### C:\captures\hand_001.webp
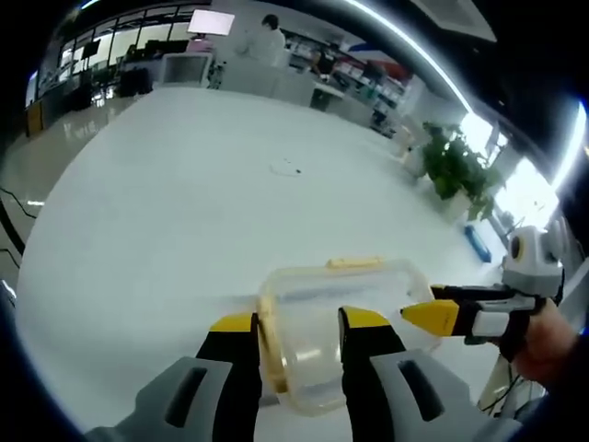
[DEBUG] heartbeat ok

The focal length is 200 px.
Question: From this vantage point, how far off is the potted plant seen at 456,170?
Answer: 46.9 cm

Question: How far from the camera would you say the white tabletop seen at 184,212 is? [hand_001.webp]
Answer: 22.0 cm

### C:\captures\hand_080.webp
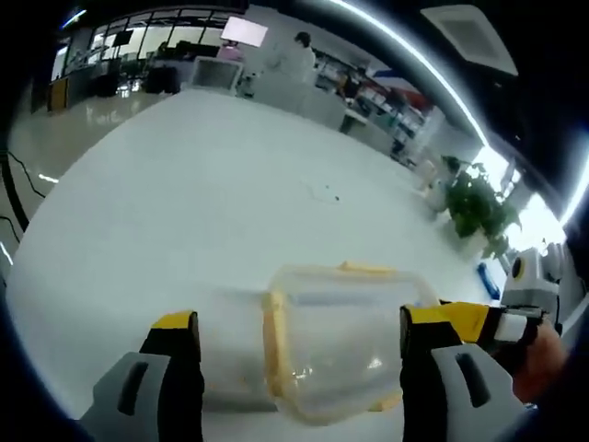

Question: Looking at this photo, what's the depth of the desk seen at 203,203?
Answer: 22.9 cm

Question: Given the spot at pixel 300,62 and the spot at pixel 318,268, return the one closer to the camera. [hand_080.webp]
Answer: The spot at pixel 318,268

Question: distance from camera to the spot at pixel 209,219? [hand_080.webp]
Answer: 21.6 cm

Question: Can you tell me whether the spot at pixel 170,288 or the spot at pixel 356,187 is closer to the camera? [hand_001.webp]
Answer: The spot at pixel 170,288

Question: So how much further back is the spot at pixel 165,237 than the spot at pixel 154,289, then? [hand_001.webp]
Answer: 4.2 cm

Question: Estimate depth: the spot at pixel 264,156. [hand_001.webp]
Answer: 37.3 cm

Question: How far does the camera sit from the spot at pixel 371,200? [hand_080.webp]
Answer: 44.6 cm

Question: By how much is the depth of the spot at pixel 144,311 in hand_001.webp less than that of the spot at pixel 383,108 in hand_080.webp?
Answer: 364.2 cm

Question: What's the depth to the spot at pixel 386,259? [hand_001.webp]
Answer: 29.4 cm

